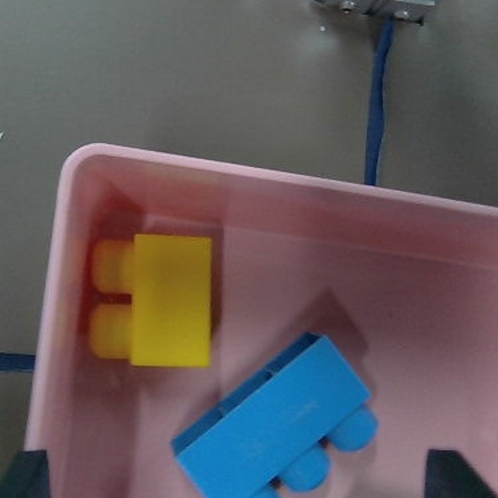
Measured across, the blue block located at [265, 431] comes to 0.06 m.
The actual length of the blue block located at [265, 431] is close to 0.09 m.
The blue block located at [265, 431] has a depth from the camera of 0.29 m.
